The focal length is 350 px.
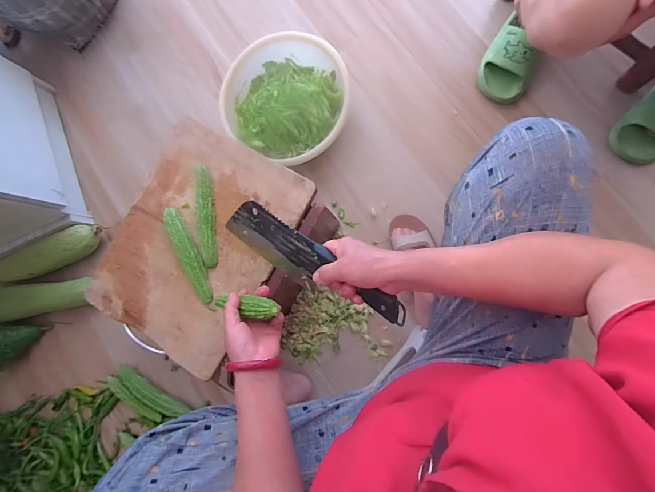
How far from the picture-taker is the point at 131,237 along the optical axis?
2.128 ft

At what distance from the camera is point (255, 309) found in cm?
48.1

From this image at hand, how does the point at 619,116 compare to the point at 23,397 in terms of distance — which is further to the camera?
the point at 23,397

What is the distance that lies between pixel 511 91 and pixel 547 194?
1.599ft

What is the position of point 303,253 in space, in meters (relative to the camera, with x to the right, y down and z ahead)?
(-0.033, 0.010, 0.481)

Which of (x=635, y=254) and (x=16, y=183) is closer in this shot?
(x=635, y=254)

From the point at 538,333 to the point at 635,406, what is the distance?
8.86 inches

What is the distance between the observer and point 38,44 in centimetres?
100.6

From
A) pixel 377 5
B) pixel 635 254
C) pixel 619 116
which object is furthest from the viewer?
pixel 377 5

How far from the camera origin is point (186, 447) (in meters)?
0.45

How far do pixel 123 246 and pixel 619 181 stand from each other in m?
1.00

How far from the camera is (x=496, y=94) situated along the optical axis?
75.9 cm

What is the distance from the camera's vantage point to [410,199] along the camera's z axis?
80.2 centimetres

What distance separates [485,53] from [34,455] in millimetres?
1417

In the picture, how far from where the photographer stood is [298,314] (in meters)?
0.80

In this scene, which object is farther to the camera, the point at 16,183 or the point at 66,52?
the point at 66,52

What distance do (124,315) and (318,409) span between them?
1.301 ft

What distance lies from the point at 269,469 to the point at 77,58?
3.785 feet

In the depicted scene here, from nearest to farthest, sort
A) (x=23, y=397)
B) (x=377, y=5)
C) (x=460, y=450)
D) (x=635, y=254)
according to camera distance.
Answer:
1. (x=460, y=450)
2. (x=635, y=254)
3. (x=377, y=5)
4. (x=23, y=397)

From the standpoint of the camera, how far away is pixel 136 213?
0.65 metres

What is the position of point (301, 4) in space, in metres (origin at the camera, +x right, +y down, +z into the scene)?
(-0.065, -0.606, 0.874)

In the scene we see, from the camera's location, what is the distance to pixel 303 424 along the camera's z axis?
1.603ft

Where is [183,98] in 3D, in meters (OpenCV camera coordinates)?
(-0.372, -0.381, 0.903)
